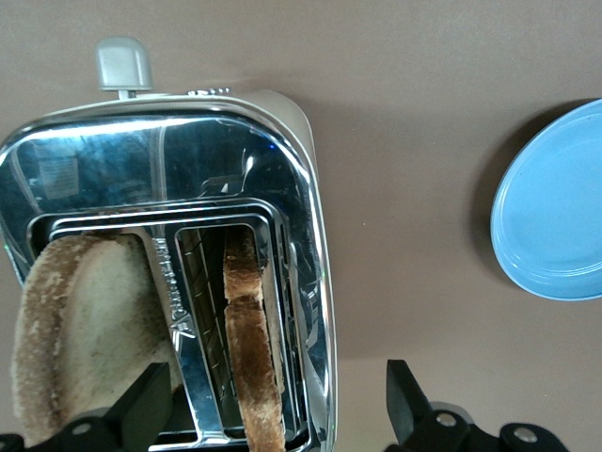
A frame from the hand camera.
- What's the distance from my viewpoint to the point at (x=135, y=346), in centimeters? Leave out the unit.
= 18.1
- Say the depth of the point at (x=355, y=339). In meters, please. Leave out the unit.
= 0.416
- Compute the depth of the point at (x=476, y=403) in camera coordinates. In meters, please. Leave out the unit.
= 0.455
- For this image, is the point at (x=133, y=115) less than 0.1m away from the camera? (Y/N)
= N
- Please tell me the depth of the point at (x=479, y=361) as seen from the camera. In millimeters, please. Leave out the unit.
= 429
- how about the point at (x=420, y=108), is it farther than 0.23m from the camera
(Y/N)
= Y
